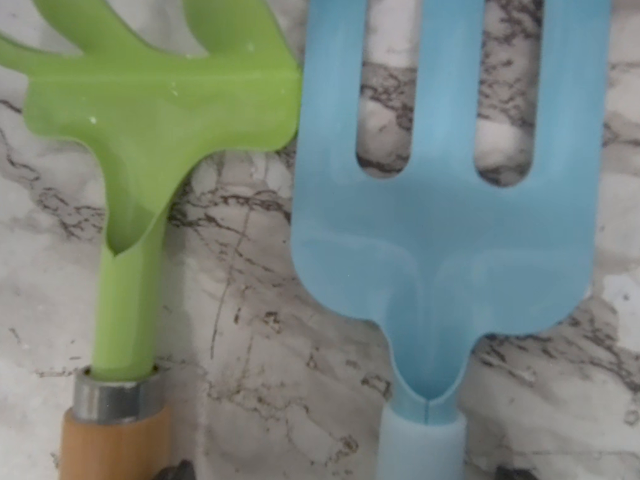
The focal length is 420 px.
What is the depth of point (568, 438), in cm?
9.5
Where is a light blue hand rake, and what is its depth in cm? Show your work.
Pixel: (431, 253)
Edge pixels: (292, 238), (593, 242)
Apparent size = √((593 − 292)² + (242 − 238)²) = 301 px
Physical size ≈ 6.2 cm
Distance from the camera = focal length × physical size ÷ apparent size = 420 × 6.2 ÷ 301 = 8.7 cm
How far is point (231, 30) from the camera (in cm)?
8.9
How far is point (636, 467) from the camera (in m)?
0.094
